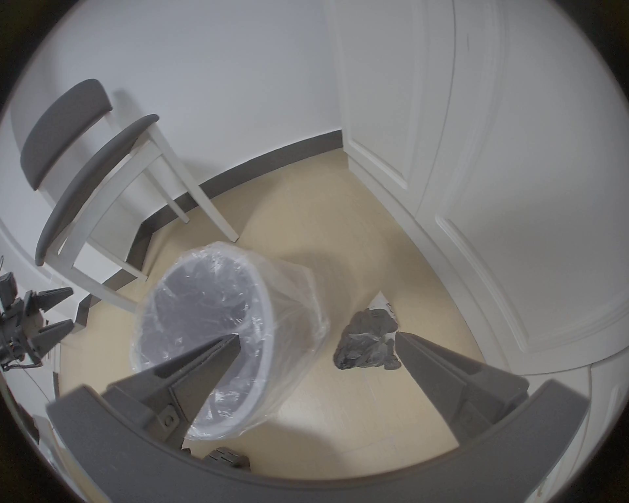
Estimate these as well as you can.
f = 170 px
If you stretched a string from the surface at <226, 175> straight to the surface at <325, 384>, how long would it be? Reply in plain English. Approximately 85.4 centimetres.
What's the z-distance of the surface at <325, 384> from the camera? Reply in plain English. Roughly 29.3 centimetres from the viewpoint.
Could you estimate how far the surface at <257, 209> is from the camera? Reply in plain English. 61.9 centimetres.
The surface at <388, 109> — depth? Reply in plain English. Its depth is about 27.2 centimetres.
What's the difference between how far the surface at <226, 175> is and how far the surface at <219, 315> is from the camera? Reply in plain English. It's 41.4 centimetres farther away.
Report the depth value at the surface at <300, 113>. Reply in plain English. The surface at <300, 113> sits about 58.6 centimetres away.
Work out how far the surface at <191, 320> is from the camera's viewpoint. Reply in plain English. That's 22.9 centimetres.
